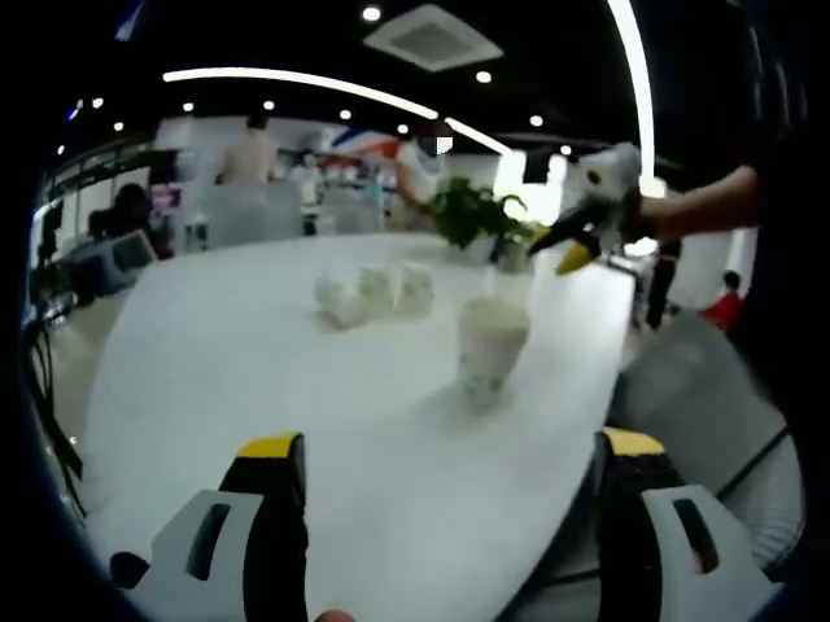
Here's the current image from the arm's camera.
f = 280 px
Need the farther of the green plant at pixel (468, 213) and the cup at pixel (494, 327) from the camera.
The green plant.

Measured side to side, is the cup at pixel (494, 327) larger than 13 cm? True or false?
False.

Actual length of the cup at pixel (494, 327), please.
Approximately 11.4 cm.

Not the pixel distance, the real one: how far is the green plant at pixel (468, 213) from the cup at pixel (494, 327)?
Approximately 67.6 cm.

